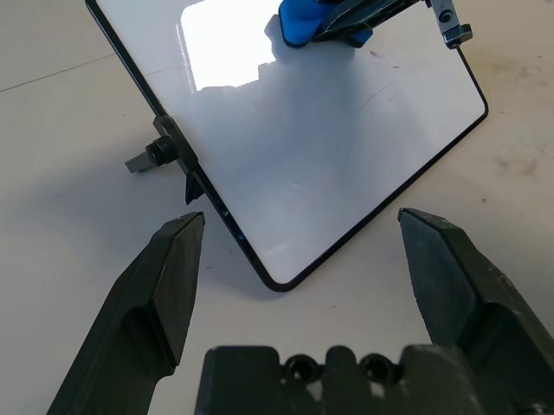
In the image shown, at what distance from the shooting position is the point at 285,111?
0.119 m

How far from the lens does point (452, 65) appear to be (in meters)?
0.185

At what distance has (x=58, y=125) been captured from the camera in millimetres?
167

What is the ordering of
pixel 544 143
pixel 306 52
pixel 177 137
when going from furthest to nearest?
pixel 544 143 > pixel 306 52 > pixel 177 137

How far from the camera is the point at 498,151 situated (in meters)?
0.182

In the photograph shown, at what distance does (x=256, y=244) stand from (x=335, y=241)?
0.105 ft

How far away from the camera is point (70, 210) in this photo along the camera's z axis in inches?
5.31

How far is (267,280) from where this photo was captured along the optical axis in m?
0.107

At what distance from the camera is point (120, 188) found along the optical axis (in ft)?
0.464

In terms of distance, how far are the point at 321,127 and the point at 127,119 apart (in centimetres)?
10.0

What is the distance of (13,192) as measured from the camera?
0.143 m

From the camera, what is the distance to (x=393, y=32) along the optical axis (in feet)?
0.523

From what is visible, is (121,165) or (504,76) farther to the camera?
(504,76)

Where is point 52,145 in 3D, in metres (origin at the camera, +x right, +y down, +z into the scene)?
(-0.105, -0.030, 0.159)

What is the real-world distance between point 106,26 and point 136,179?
6.8 cm

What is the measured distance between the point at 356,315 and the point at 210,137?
78mm

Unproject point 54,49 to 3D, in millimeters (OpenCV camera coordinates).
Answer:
(-133, -96, 203)

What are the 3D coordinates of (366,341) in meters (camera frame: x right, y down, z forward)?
(0.031, 0.046, 0.119)

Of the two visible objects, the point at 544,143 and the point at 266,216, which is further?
the point at 544,143

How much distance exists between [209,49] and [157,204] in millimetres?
63

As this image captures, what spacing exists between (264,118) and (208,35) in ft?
0.100

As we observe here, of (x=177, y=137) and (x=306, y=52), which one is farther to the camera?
(x=306, y=52)

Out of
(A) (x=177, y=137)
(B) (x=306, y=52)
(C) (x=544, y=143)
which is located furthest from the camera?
(C) (x=544, y=143)
